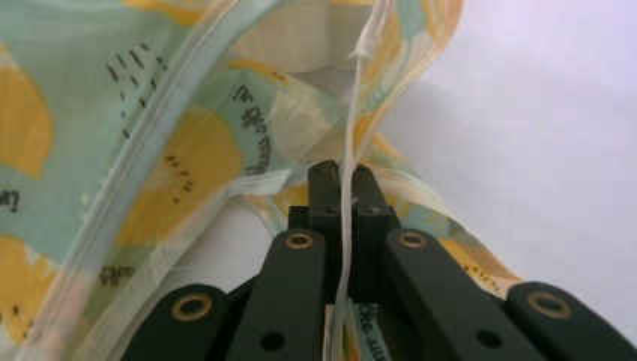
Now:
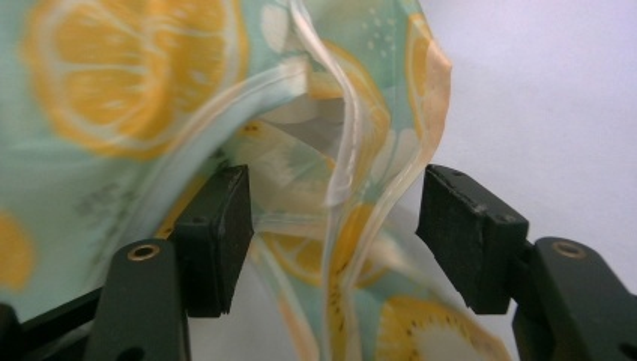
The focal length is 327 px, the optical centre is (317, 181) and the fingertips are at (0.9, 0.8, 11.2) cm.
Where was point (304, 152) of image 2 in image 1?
[328, 100]
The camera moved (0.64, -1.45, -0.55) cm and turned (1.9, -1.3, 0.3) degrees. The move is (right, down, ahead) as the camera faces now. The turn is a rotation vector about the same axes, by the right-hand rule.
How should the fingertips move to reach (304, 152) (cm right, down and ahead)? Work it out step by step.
In image 1: (328, 100)
Lens distortion: small
With the camera's turn undone = (328, 100) rotated by (-1.9, 1.3, -0.3) degrees = (335, 111)
Parallax in y = 111 - 152 = -41 px
Pixels from centre = 111 - 181 = -70 px
Depth = (focal length * move down - pixels from centre * move ahead) / parallax = (327 * (-1.45) - (-70) * (-0.55)) / (-41) = (-474.15 - 38.5) / (-41) = -512.65 / (-41) = 12.5 cm
Right of the camera = (x - centre x) * depth / focal length = (304 - 317) * 12.5 / 327 = -0.5 cm
Down from the camera = (y - centre y) * depth / focal length = (152 - 181) * 12.5 / 327 = -1.1 cm
Offset = (right, down, depth) - fingertips = (-0.5, -1.1, 12.5) - (0.9, 0.8, 11.2) = (-1.4, -1.9, 1.3) cm
Would the fingertips close on that exact spot? no
